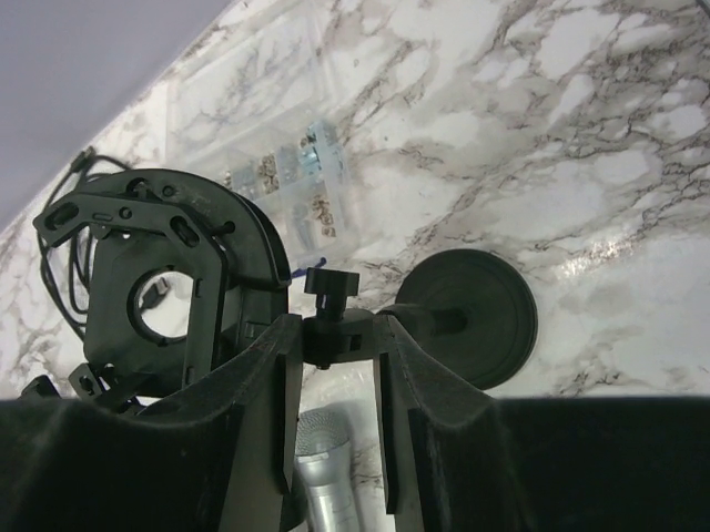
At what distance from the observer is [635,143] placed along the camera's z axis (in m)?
0.295

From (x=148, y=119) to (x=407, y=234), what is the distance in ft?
1.271

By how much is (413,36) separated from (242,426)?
39.4 centimetres

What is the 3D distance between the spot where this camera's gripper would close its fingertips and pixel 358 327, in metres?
0.006

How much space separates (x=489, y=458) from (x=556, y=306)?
30.8 cm

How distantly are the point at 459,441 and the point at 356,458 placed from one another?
1.202 feet

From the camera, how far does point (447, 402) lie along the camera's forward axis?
0.074 metres

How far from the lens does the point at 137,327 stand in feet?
0.594

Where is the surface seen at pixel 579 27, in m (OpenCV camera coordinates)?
(0.163, -0.178, 0.317)

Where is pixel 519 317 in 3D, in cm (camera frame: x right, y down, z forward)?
(11.5, 3.5, 30.9)

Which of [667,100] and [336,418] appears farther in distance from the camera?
[336,418]

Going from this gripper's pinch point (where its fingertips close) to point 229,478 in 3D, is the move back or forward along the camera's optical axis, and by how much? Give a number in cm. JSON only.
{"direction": "back", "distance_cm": 9.2}

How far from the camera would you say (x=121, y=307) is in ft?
0.588

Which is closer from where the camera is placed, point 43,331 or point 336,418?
point 336,418

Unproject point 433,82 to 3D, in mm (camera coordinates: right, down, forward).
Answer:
(64, -158, 368)

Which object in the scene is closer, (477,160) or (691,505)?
(691,505)

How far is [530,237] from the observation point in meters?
0.322

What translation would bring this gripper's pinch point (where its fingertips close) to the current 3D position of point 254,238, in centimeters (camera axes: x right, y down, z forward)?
(-2.9, -3.0, 0.0)

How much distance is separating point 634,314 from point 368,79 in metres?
0.290

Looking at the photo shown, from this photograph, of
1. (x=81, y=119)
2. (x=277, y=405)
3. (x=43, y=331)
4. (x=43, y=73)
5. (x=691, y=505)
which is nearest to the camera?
(x=691, y=505)

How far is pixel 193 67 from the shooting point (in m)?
0.512

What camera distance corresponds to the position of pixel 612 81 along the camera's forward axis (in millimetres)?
304

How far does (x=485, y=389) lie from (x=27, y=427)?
13.00 inches

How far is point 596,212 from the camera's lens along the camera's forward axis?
30.3 centimetres

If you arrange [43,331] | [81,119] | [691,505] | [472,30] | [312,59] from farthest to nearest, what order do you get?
[43,331], [81,119], [312,59], [472,30], [691,505]

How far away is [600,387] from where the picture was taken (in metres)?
0.294

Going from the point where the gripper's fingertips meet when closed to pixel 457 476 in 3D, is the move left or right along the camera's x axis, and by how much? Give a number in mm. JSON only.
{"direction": "right", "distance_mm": 16}
